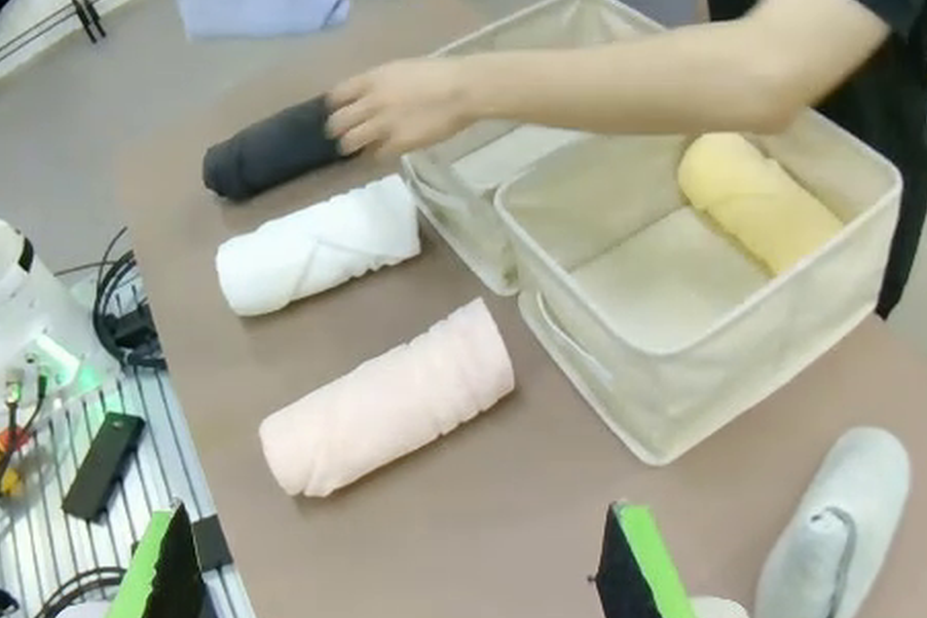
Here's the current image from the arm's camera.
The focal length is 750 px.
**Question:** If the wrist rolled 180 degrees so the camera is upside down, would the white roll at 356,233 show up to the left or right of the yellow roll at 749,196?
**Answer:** right

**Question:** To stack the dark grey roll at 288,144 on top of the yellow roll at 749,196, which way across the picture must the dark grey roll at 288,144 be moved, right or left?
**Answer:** right

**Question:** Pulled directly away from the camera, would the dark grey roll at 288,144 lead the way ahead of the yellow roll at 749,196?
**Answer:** yes

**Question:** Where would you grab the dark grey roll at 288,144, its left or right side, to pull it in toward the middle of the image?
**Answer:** right

